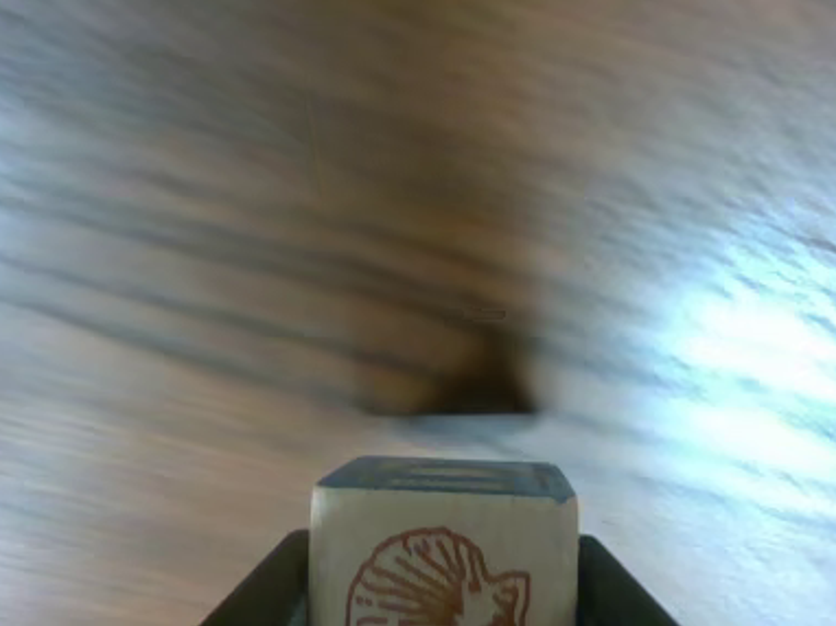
Is the reddish round drawing more than 3.5 cm from the gripper's fingertips in a straight line?
no
Given the location of the reddish round drawing at pixel (436, 613), what camera-frame translation (left/right, up/down, forward/back) would bring the plain-looking pale block at pixel (447, 537) to it?
left 0.1 cm; down 0.8 cm; back 0.0 cm
